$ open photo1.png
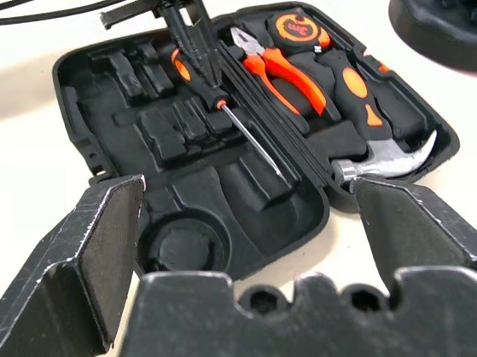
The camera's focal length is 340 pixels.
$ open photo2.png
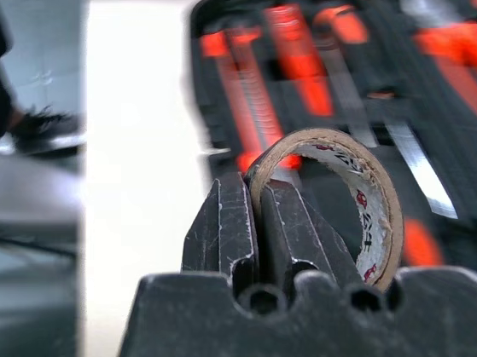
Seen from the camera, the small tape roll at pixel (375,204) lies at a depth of 94 millimeters.
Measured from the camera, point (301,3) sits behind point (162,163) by 51 millimeters.
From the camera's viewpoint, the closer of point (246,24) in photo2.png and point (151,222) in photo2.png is point (151,222) in photo2.png.
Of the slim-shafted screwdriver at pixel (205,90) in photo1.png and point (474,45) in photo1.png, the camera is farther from point (474,45) in photo1.png.
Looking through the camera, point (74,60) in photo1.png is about 293 millimeters away.
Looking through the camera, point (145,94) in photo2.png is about 243 millimeters away.
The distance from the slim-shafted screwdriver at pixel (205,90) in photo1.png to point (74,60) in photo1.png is 120 millimeters.
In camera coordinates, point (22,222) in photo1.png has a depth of 230 millimeters.
